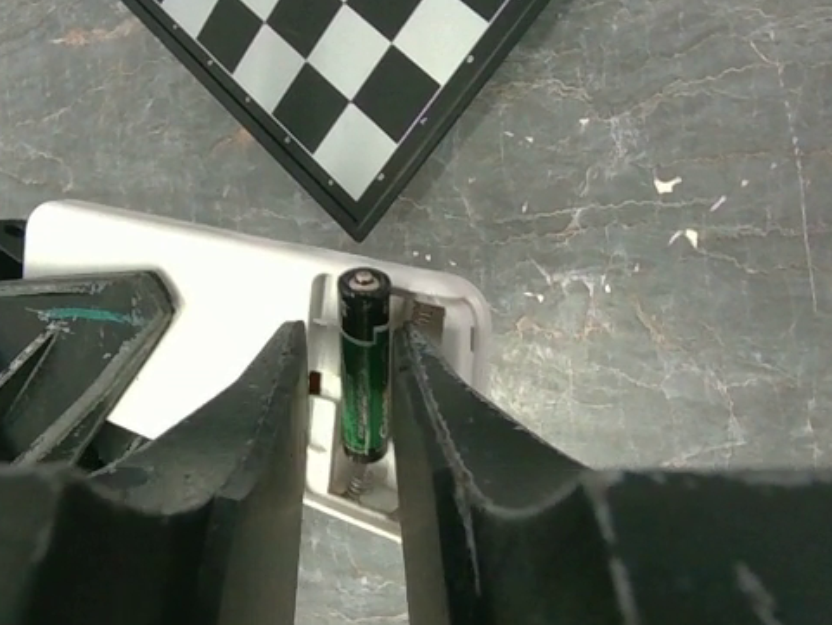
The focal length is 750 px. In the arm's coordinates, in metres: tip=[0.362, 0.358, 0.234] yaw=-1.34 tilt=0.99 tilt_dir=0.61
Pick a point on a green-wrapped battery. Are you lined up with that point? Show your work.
Green-wrapped battery: at (364, 283)
Where the gripper would land, going straight down: (349, 335)
Offset right in the image ≈ 0.006 m
Offset up in the image ≈ 0.011 m
Image right, in the arm's axes = (cos(yaw), sin(yaw)) = (cos(-1.34), sin(-1.34)) = (0.229, -0.973)
Image up, in the arm's axes = (-sin(yaw), cos(yaw)) = (0.973, 0.229)
Move = offset right · image right + offset up · image up = 0.006 · (0.229, -0.973) + 0.011 · (0.973, 0.229) = (0.012, -0.003) m
Target = tip + move = (0.362, 0.358) + (0.012, -0.003) = (0.374, 0.355) m
Length of the move = √(0.012² + (-0.003)²) = 0.012 m
Lined up (within 0.02 m)? 0.012 < 0.02, so yes
